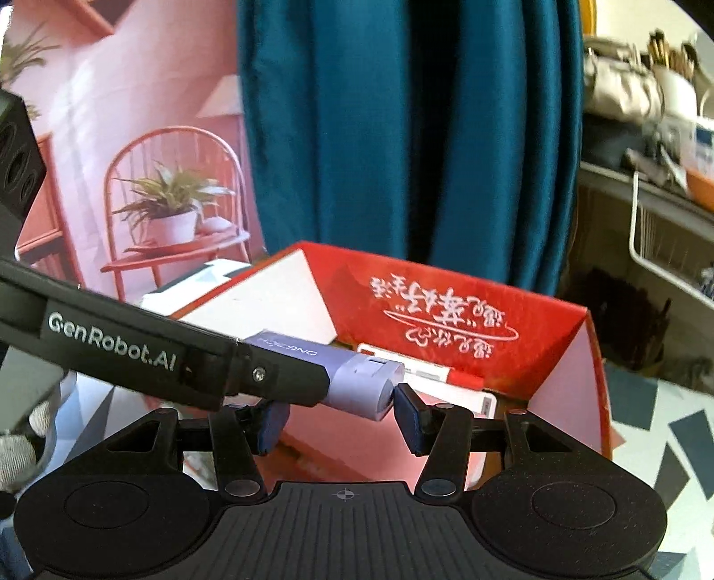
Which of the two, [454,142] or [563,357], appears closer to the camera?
[563,357]

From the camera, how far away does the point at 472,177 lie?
35.8cm

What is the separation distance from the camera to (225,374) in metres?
0.09

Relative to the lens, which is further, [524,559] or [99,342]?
[99,342]

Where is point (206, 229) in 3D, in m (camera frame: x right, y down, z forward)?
(-0.384, -0.234, 0.876)

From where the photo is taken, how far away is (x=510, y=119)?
29.7 centimetres

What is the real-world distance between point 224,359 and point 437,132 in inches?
15.47

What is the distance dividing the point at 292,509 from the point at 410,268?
0.27 metres

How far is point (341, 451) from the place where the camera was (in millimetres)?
228

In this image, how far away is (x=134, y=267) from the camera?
82.4 centimetres

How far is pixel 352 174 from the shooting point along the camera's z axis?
408 mm

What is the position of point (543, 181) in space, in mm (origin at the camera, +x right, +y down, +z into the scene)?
(258, -167, 347)

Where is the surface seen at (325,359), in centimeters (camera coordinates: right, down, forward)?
(-0.7, 2.1, 14.9)

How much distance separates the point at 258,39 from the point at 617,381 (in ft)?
2.14

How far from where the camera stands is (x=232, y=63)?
675 mm

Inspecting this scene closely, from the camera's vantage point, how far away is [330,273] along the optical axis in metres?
0.35

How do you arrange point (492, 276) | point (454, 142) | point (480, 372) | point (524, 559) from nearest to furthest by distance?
1. point (524, 559)
2. point (480, 372)
3. point (454, 142)
4. point (492, 276)

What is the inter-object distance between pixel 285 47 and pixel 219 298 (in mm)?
334

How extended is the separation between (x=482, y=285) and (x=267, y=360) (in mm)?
223

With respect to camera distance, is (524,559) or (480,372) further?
(480,372)

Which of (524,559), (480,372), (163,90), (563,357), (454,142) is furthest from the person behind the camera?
(163,90)

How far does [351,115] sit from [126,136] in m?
0.68

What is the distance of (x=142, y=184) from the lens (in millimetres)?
733
